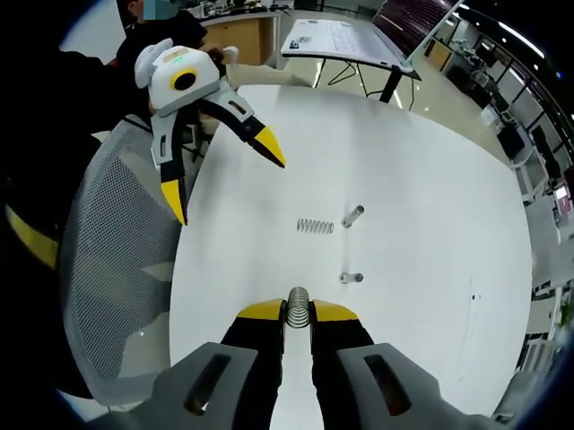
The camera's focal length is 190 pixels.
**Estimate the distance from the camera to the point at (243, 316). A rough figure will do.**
Around 8 centimeters.

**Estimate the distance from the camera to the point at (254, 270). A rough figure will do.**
Around 26 centimeters.

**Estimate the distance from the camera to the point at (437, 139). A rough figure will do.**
Around 37 centimeters.

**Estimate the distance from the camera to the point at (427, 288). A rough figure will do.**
Around 26 centimeters.

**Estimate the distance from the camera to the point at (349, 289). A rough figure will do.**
Around 25 centimeters.

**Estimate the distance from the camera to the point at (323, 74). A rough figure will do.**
Around 155 centimeters.

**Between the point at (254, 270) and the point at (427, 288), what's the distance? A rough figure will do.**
I get 29 centimeters.

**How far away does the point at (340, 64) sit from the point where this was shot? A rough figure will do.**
It's about 168 centimeters away.

